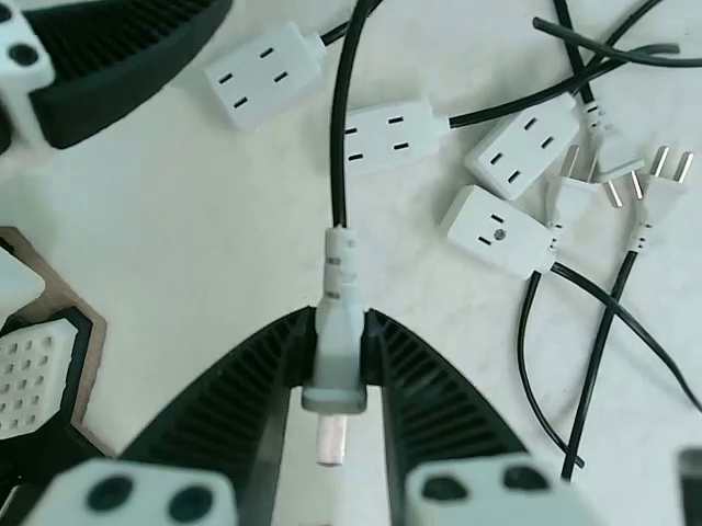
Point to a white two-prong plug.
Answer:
[332, 379]

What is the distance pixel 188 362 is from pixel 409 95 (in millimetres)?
179

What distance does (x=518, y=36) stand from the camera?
0.797ft

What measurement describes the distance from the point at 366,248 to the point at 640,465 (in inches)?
7.83

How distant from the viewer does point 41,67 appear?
10.7 centimetres

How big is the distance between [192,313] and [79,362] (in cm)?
6.0

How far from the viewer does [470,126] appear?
0.25m

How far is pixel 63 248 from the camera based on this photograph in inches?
9.89

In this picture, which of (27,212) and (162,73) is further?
(27,212)

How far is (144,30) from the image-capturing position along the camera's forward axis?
124 mm

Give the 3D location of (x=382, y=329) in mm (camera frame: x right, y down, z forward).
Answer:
(5, 17, 124)

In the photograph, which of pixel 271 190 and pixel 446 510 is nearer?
pixel 446 510

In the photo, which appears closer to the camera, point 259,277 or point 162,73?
point 162,73

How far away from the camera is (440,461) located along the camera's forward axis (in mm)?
82

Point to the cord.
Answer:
(337, 163)

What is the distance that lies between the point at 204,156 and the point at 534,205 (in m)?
0.17

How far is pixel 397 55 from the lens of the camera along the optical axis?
24.2 cm

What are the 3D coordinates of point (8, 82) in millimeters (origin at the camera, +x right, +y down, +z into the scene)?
(-75, -38, 104)

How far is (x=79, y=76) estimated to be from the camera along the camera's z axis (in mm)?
114
